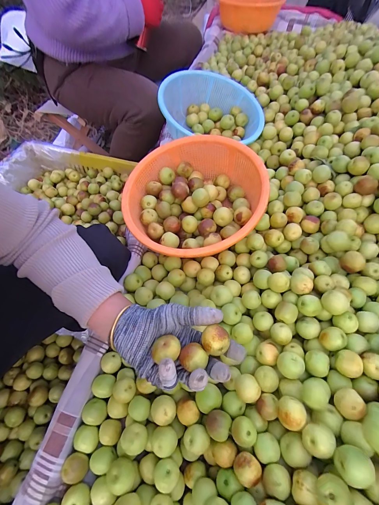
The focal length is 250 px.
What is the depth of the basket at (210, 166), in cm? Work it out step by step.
Endpoints: (121, 196), (269, 196)
Physical size: about 28.2 cm
Size in pixels = 269 - 121 = 148 px
Distance from the camera = focal length * physical size / size in pixels = 250 * 28.2 / 148 = 47.6 cm
